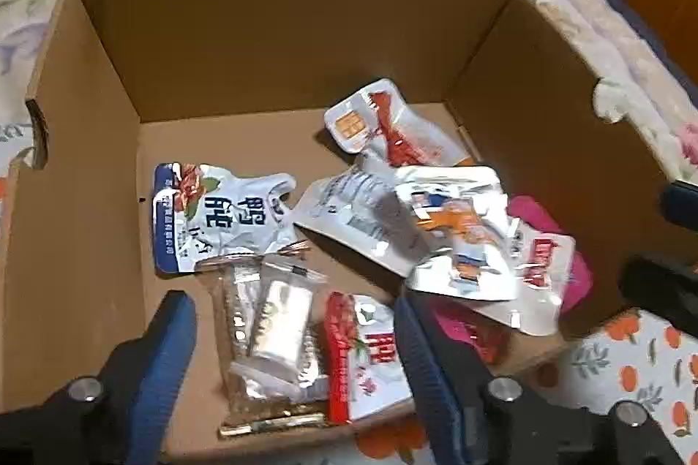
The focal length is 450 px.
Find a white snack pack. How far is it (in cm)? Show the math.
Position in the image: (205, 210)
Edges: (152, 219), (290, 212)
Size in the image = sqrt((290 - 152)**2 + (219 - 212)**2) = 138 px
Physical size ~ 8.3 cm
Distance = focal length * physical size / size in the image = 450 * 8.3 / 138 = 27.1 cm
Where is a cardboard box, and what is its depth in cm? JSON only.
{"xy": [221, 62], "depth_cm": 29.0}
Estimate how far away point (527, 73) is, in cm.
28.4
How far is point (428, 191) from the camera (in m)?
0.25
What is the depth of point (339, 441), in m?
0.21
